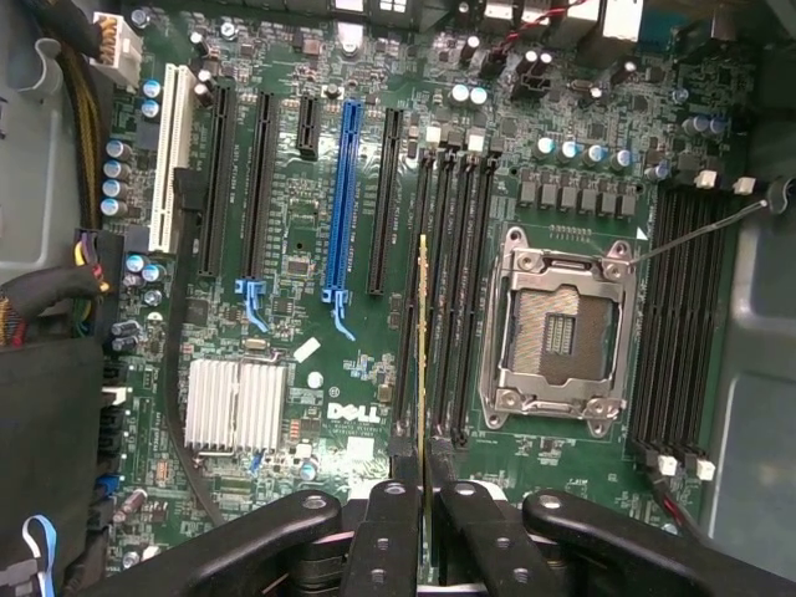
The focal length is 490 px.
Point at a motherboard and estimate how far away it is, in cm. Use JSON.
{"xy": [432, 202], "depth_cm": 24.3}
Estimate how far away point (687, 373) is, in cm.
25.6
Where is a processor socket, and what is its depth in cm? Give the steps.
Pixel: (560, 310)
Edges: (550, 416), (565, 254)
Size in pixels = √((565 − 550)² + (416 − 254)²) = 163 px
Actual size ≈ 8.3 cm
Depth = focal length × actual size / size in pixels = 490 × 8.3 / 163 = 25.0 cm
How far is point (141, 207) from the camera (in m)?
0.24
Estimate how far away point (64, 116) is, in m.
0.21
